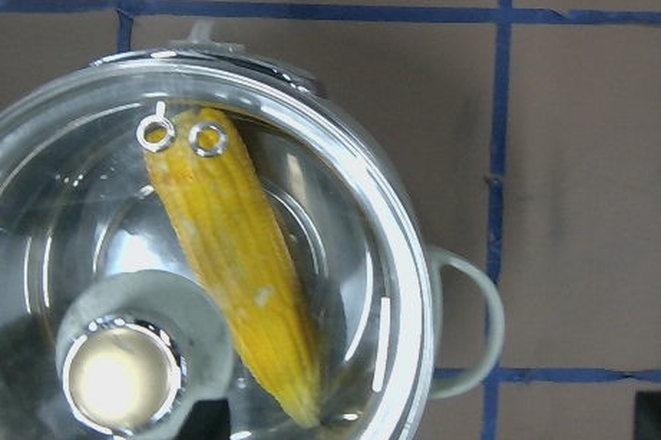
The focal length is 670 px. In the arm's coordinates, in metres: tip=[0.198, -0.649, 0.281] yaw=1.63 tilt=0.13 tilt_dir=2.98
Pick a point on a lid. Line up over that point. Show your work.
Lid: pixel (81, 313)
Going straight down, the gripper lands at: (397, 297)
Gap right in the picture ≈ -0.126 m
Gap up in the picture ≈ 0.005 m (measured parallel to the ground, though from here the point appears below the landing spot)
Picture right, in the arm's axes = (cos(yaw), sin(yaw)) = (cos(1.63), sin(1.63)) = (-0.059, 0.998)
Picture up, in the arm's axes = (-sin(yaw), cos(yaw)) = (-0.998, -0.059)
Move = gap right · picture right + gap up · picture up = -0.126 · (-0.059, 0.998) + 0.005 · (-0.998, -0.059) = (0.002, -0.126) m
New position = tip + move = (0.198, -0.649) + (0.002, -0.126) = (0.200, -0.775) m
Length of the move = √(0.002² + (-0.126)²) = 0.126 m
Lined up already (within 0.02 m)? 0.126 ≥ 0.02, so no
